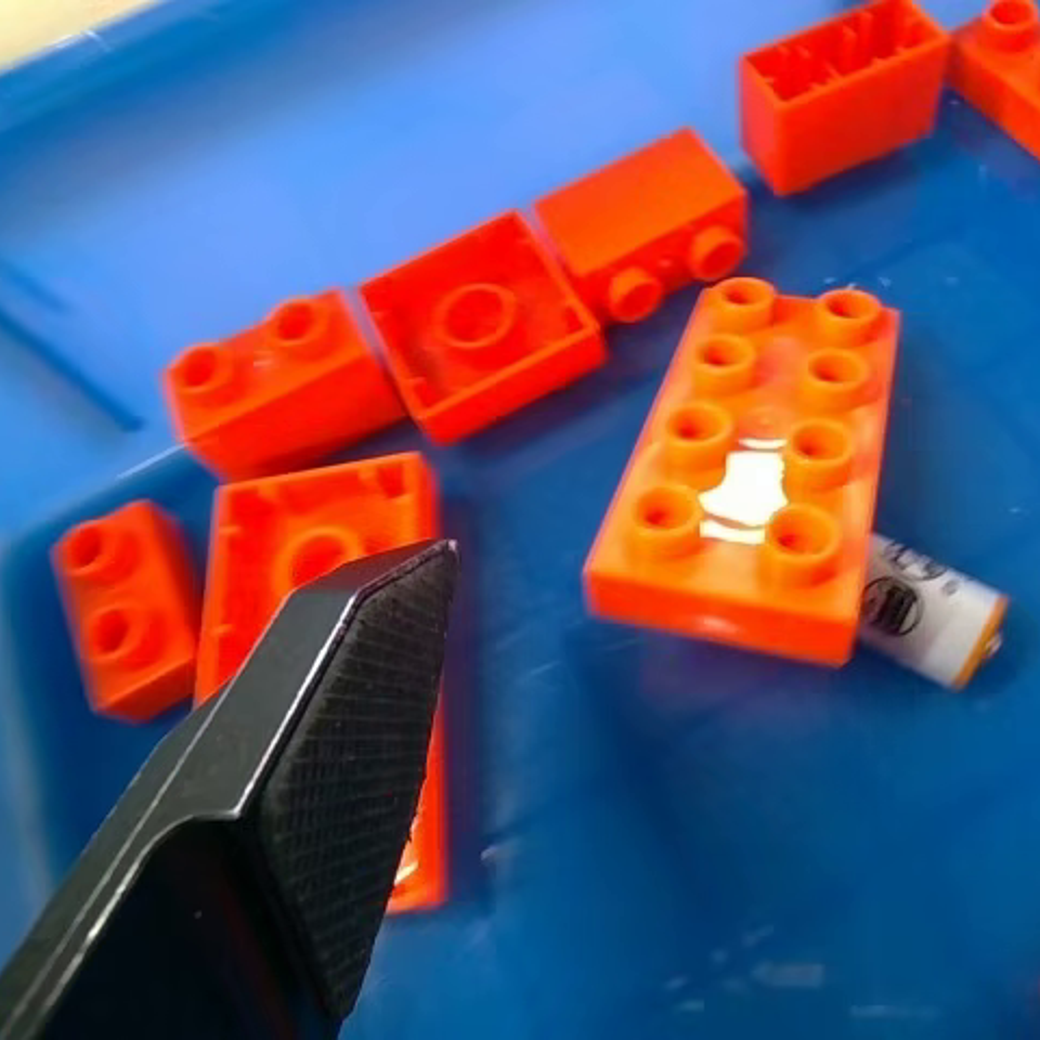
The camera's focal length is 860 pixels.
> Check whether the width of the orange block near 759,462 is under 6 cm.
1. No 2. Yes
2
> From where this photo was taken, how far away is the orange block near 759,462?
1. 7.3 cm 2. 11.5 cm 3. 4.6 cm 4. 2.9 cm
2
